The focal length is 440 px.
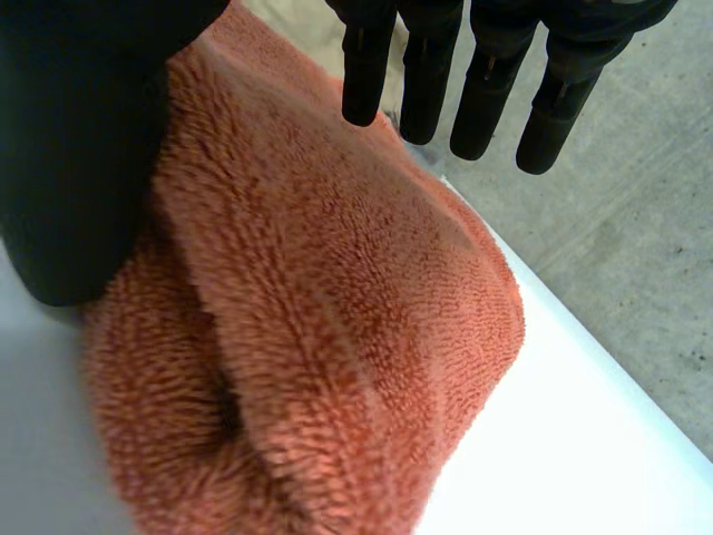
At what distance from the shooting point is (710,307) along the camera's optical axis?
20.94 inches

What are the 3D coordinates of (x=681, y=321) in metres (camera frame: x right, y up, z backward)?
(0.414, -0.073, -0.548)

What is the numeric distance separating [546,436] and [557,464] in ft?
0.055

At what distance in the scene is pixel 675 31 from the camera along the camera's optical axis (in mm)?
577

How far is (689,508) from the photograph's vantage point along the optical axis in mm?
298

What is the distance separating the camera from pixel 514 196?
2.244 feet

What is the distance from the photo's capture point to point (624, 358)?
57.8 centimetres

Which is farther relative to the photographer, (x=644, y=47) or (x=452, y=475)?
(x=644, y=47)

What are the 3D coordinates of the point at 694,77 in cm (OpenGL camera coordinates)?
(44.1, 24.1, -56.1)

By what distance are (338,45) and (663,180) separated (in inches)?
18.08

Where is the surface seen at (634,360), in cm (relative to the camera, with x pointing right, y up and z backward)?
(37.1, -12.7, -57.2)

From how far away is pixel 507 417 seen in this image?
208 mm

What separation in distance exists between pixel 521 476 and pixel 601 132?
59.2 cm

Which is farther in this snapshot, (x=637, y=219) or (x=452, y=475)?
(x=637, y=219)

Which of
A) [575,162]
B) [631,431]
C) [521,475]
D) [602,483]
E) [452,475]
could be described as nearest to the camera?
[452,475]

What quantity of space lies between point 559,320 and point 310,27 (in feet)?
1.480

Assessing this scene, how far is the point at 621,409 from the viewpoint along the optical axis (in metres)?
0.380

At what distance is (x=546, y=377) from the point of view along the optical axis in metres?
0.295

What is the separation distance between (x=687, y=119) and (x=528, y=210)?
222 mm

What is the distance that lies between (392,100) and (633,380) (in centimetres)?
48.7

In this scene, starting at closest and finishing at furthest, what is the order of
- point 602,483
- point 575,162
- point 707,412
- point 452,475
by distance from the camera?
point 452,475
point 602,483
point 707,412
point 575,162

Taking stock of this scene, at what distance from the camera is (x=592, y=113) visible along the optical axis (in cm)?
62.8

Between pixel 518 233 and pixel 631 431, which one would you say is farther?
pixel 518 233
